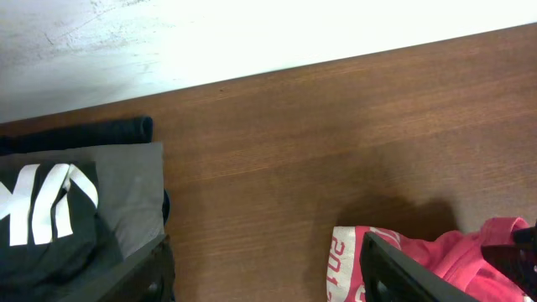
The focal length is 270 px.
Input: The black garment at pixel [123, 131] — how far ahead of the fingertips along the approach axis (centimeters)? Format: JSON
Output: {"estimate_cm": 28.8}
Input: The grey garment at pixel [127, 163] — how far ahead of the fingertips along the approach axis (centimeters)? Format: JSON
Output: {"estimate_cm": 20.7}
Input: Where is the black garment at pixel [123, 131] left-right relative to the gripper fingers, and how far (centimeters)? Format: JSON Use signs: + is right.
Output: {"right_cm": -20.7}
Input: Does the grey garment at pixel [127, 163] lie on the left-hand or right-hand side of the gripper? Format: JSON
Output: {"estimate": "left"}
